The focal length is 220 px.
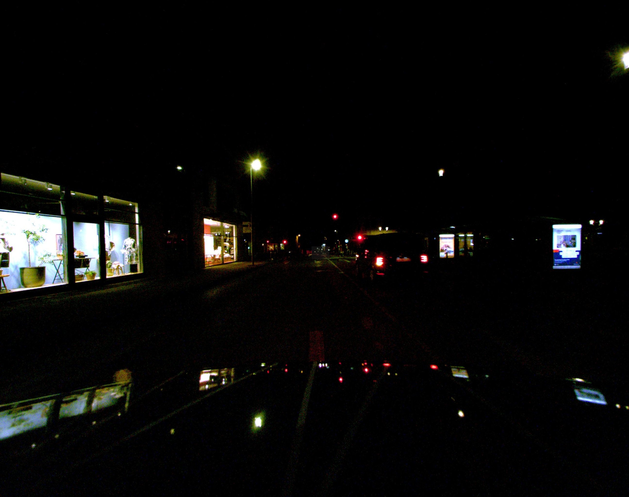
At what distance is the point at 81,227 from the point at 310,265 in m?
13.6

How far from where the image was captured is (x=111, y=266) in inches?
359

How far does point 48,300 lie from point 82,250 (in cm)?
257

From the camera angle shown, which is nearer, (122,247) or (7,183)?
(7,183)

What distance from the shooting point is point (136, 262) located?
33.4 feet

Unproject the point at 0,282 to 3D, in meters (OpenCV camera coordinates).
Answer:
(-8.28, 0.83, 5.80)

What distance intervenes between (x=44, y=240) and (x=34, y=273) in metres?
1.43

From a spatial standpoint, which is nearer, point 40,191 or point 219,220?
point 40,191

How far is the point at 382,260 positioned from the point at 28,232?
1131 centimetres

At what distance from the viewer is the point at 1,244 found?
20.0 ft

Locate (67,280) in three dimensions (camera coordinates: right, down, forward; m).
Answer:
(-8.20, 0.98, 7.28)

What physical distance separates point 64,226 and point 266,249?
1819 inches

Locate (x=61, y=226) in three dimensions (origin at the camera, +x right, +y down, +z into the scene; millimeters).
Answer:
(-8276, -795, 7196)

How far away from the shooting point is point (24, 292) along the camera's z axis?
256 inches

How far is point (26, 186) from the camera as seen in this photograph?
22.5 feet

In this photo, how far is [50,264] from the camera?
7146 mm

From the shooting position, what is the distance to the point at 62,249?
7135 millimetres

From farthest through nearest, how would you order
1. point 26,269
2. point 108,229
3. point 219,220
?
point 219,220 → point 108,229 → point 26,269

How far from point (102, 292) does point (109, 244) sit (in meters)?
2.90

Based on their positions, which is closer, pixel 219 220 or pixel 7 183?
pixel 7 183

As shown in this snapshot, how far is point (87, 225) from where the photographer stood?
26.0 ft

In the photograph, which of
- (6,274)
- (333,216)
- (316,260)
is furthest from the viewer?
(333,216)

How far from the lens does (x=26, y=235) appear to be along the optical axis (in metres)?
6.62
